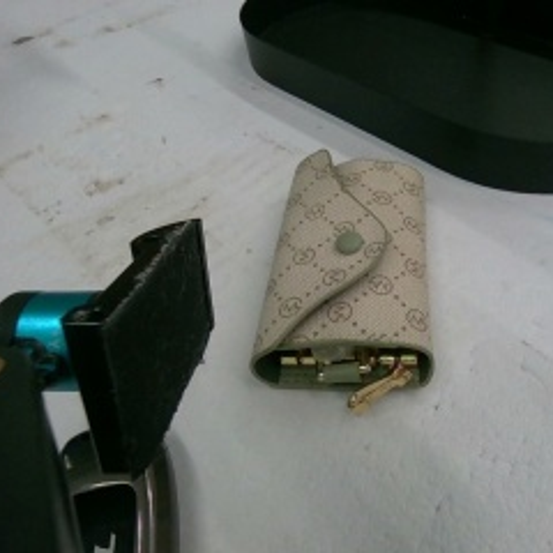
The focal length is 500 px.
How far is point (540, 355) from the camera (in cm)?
18.5
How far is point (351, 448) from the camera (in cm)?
16.7
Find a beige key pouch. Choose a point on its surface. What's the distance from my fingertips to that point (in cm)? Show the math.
Where the fingertips would meet: at (389, 305), depth ≈ 11.2 cm
Beige key pouch: at (346, 277), depth ≈ 17.5 cm
Ahead = object depth − fingertip depth = 17.5 − 11.2 = 6.3 cm
Right of the fingertips ≈ -1.0 cm
Down from the fingertips ≈ -0.6 cm
Total distance = √(ahead² + right² + down²) = √(6.3² + (-1.0)² + (-0.6)²) = 6.4 cm
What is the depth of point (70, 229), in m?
0.249
